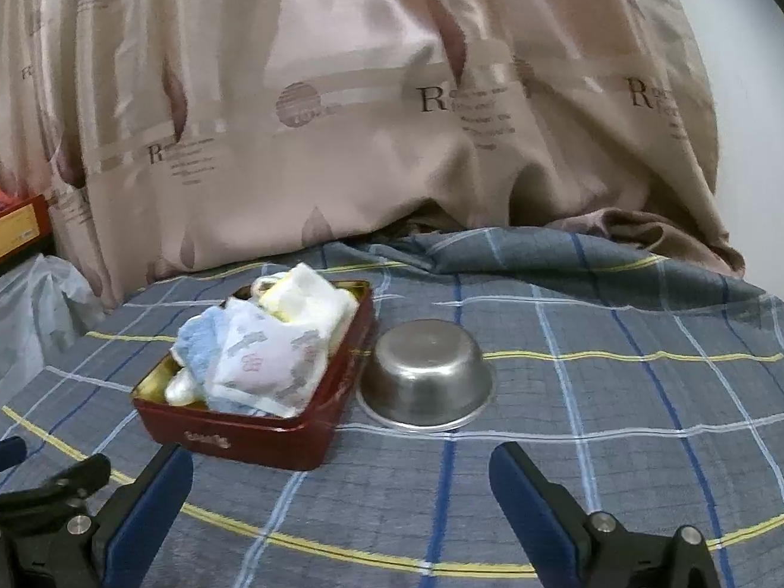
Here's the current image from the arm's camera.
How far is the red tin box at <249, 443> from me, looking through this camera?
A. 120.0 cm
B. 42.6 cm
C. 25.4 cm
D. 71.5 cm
C. 25.4 cm
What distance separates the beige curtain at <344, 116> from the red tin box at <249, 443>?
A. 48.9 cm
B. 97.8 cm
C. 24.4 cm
A. 48.9 cm
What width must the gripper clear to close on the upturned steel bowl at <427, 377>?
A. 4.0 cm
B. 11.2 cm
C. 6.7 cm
B. 11.2 cm
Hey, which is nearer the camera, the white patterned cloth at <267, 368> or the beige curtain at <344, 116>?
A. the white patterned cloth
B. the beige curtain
A. the white patterned cloth
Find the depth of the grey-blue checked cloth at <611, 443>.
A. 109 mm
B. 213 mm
B. 213 mm
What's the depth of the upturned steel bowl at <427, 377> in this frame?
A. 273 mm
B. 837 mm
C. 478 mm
A. 273 mm
